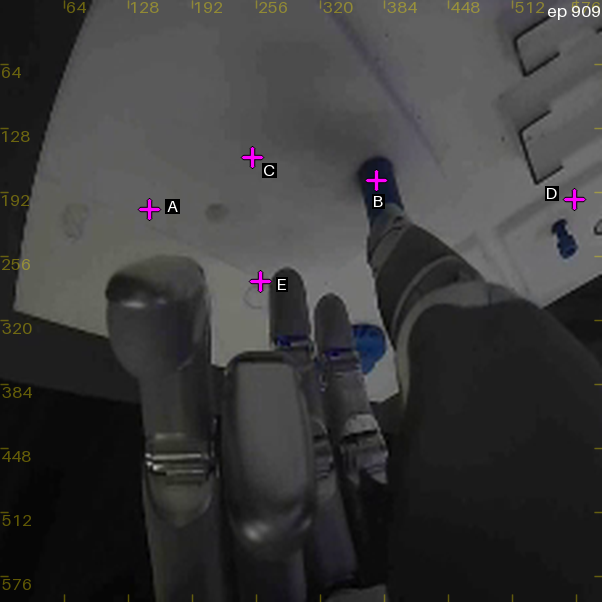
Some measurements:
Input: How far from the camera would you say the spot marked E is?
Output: 223 mm
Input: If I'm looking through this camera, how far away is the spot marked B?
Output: 149 mm
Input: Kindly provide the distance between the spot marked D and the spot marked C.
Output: 197 mm
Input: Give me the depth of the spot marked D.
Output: 181 mm
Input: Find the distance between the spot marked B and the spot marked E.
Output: 99 mm
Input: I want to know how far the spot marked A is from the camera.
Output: 157 mm
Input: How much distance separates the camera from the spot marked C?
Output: 147 mm
